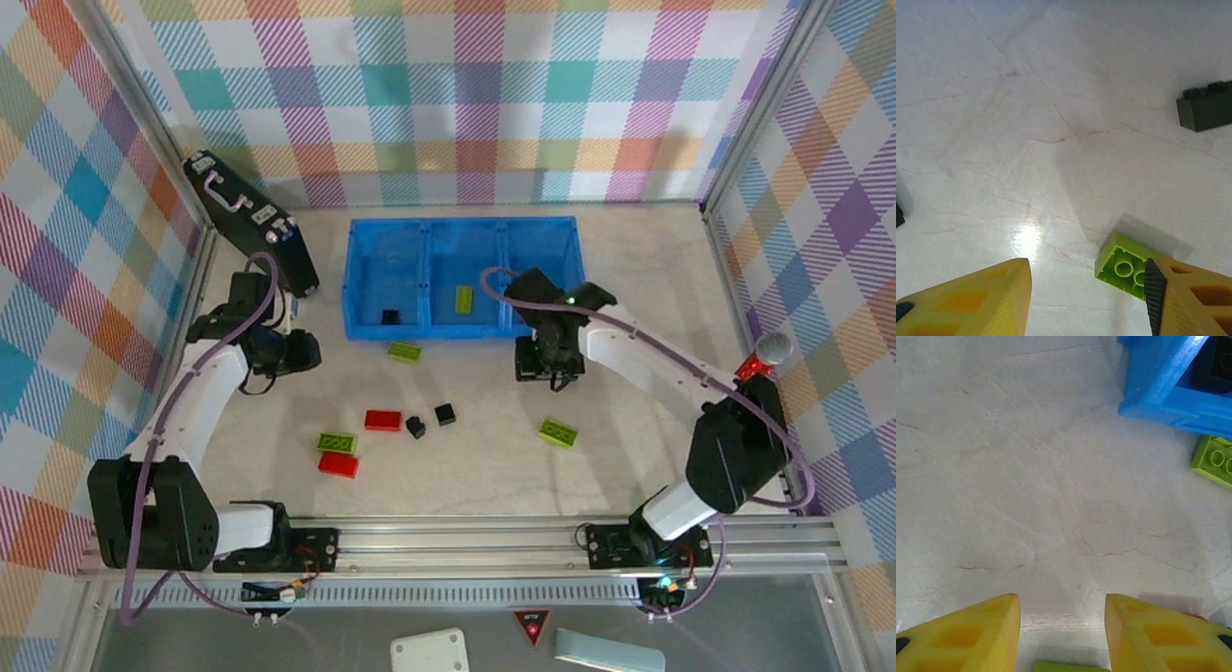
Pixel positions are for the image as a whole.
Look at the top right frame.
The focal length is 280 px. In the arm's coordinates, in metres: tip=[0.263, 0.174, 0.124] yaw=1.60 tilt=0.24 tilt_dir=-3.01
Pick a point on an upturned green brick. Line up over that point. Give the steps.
Upturned green brick: at (1124, 264)
Spot straight below the gripper: (1091, 183)
Error right in the image ≈ 0.023 m
Error up in the image ≈ -0.060 m
Image right, in the arm's axes = (cos(yaw), sin(yaw)) = (cos(1.60), sin(1.60)) = (-0.029, 1.000)
Image up, in the arm's axes = (-sin(yaw), cos(yaw)) = (-1.000, -0.029)
Move = error right × image right + error up × image up = 0.023 × (-0.029, 1.000) + (-0.060) × (-1.000, -0.029) = (0.059, 0.025) m
Target = tip + move = (0.263, 0.174) + (0.059, 0.025) = (0.322, 0.199) m
Distance to move = √(0.059² + 0.025²) = 0.064 m
Lined up already (within 0.02 m)? 0.064 ≥ 0.02, so no
